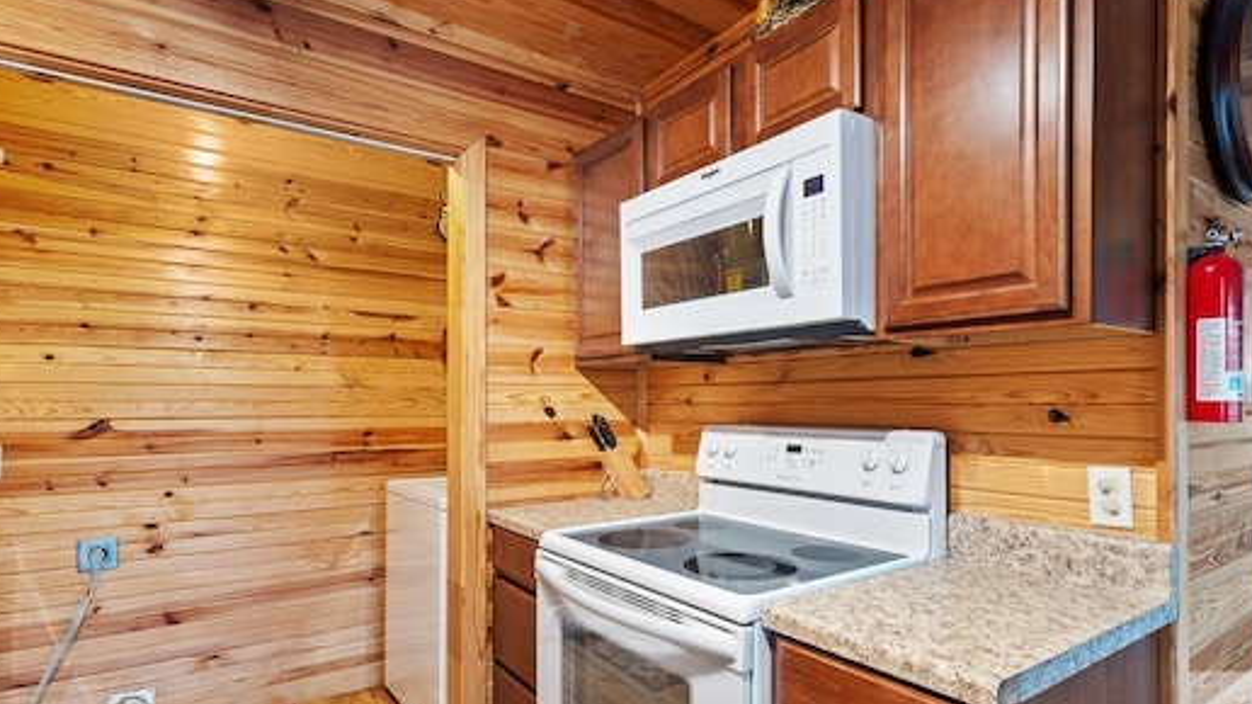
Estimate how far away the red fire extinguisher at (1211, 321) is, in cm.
115.6
